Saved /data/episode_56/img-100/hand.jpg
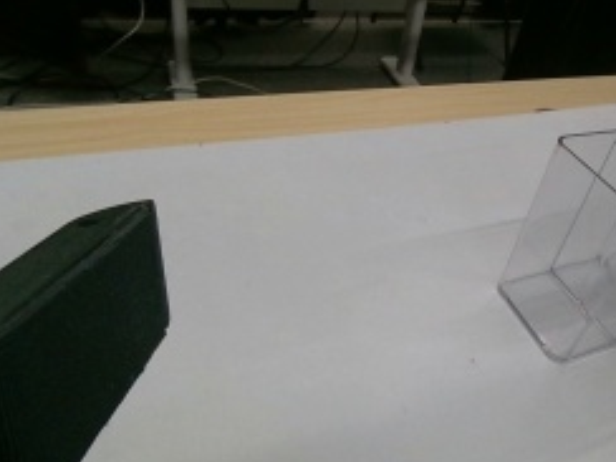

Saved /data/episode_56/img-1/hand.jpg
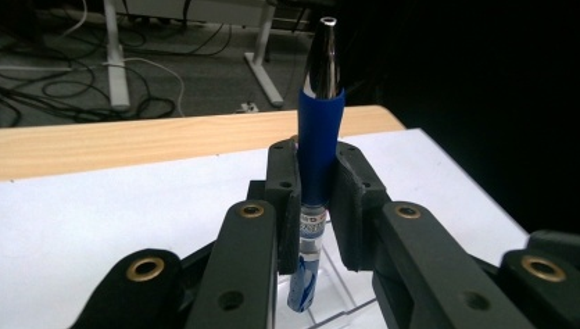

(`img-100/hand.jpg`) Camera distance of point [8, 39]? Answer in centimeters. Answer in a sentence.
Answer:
Its depth is about 158.7 cm.
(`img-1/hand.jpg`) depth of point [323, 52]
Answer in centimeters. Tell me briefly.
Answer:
About 8.0 cm from the camera.
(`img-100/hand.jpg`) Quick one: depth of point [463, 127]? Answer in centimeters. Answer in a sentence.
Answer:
The camera is 44.5 cm from point [463, 127].
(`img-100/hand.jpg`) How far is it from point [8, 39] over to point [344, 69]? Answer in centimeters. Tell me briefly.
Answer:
About 98.5 cm.
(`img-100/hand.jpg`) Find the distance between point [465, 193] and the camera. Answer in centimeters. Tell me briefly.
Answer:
37.6 cm, roughly.
